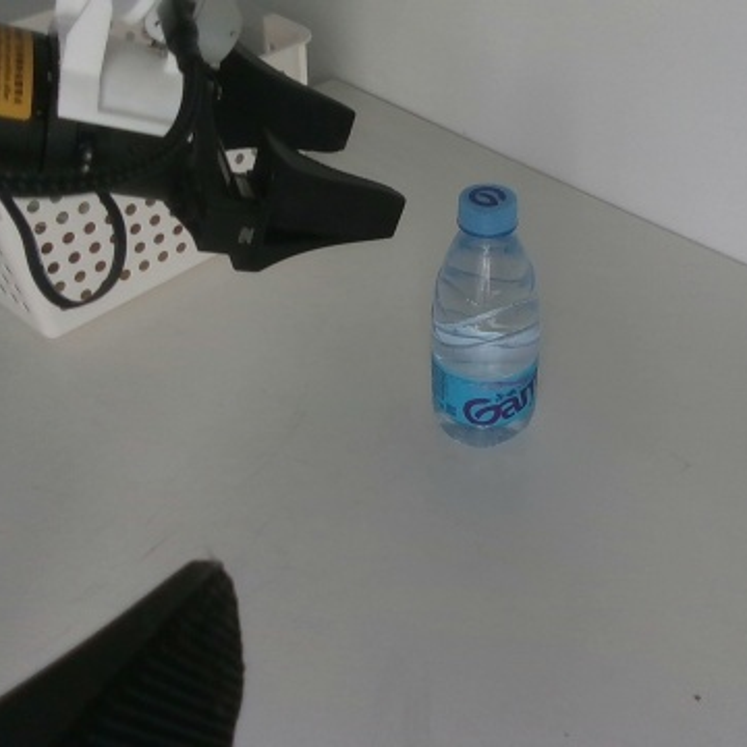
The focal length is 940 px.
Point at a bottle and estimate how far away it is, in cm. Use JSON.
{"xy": [486, 312], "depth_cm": 51.3}
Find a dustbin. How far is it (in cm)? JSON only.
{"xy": [65, 270], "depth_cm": 62.0}
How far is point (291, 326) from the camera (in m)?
0.68
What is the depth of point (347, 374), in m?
0.64
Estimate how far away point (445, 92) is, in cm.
86.4
